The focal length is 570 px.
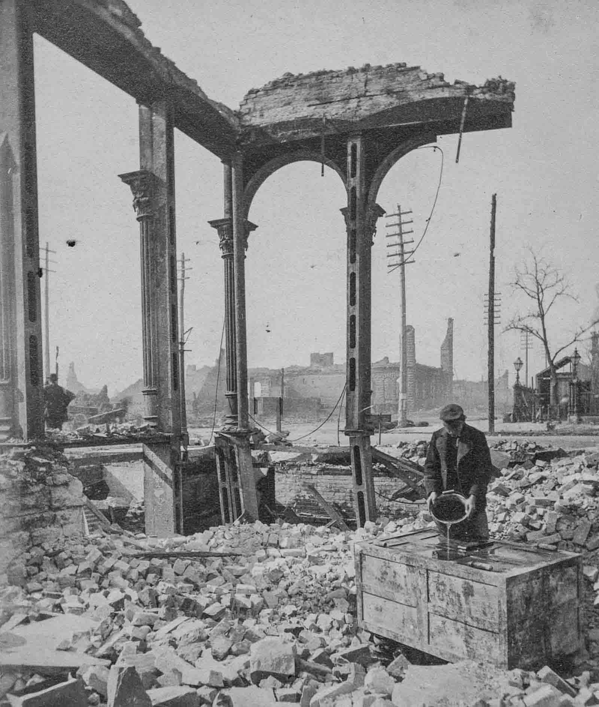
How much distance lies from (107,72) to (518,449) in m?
9.66

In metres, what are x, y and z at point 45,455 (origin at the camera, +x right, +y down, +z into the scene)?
(-2.66, 1.07, 5.95)

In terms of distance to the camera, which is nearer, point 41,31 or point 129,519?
point 41,31

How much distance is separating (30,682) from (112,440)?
401 centimetres

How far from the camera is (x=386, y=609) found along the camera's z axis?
457cm

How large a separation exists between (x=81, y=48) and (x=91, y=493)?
10.2 meters

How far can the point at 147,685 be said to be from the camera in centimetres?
366

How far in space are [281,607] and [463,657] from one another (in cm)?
203

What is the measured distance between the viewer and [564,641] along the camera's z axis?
13.4 ft

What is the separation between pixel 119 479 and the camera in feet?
46.6

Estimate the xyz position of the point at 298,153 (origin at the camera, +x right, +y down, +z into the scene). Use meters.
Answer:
(-0.02, -3.67, 10.41)

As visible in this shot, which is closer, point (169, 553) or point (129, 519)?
point (169, 553)

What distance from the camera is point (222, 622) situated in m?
4.62

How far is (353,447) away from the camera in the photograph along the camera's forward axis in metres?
9.47

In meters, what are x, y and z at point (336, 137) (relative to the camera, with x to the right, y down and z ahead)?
(0.65, -3.74, 9.86)

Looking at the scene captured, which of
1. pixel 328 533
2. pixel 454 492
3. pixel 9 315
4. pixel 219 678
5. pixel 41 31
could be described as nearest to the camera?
pixel 219 678

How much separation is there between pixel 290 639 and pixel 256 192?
8.30m

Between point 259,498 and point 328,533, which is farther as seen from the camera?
point 259,498

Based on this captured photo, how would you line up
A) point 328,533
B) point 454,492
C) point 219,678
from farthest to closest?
point 328,533
point 454,492
point 219,678

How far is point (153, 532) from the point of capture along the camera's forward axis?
28.2ft

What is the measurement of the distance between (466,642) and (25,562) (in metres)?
4.10

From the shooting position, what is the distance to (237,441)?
1028 cm

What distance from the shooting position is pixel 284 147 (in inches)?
411
